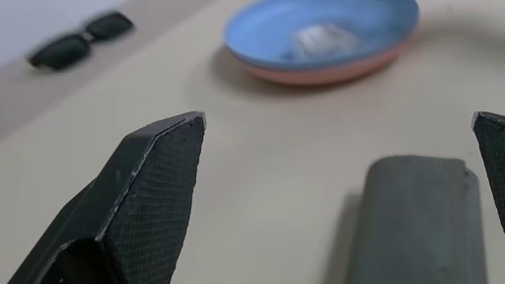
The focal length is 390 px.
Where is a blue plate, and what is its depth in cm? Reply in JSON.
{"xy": [260, 34], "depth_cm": 43.5}
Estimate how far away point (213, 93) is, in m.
0.374
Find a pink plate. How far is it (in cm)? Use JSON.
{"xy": [357, 69], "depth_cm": 33.9}
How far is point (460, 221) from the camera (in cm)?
19.1
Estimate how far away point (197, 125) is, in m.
0.099
